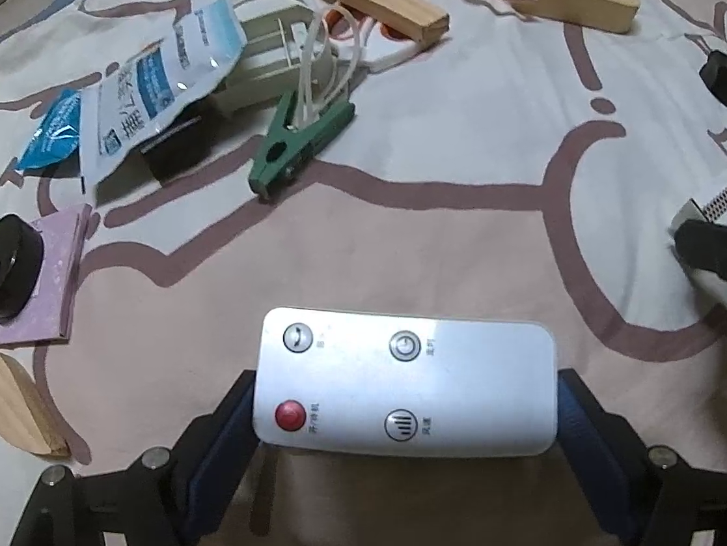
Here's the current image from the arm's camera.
Query: Determine whether the white remote is narrower than 1.9 centimetres.
Result: no
Query: Tell me the distance from the viewpoint to the red button. No need to be exact. Don't use digits.
Result: ten centimetres
